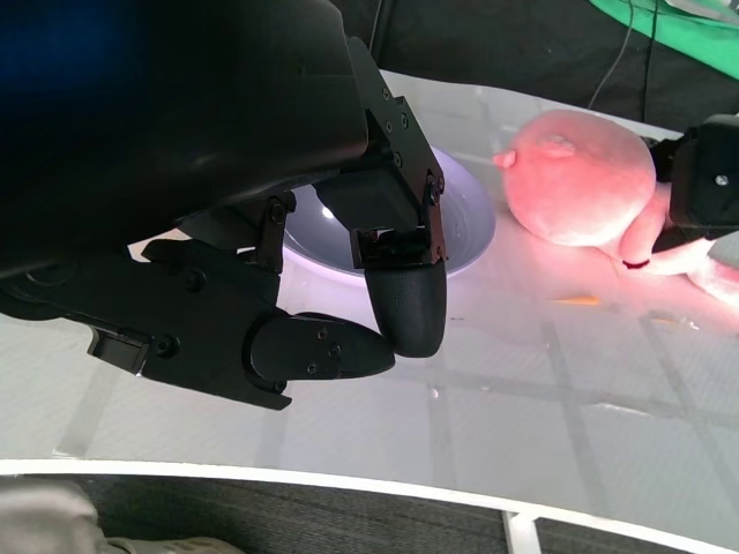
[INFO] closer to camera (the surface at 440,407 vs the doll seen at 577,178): the surface at 440,407
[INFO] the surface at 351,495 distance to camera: 36.0 inches
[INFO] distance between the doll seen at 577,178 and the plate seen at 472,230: 3.2 inches
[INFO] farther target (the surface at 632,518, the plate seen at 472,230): the plate seen at 472,230
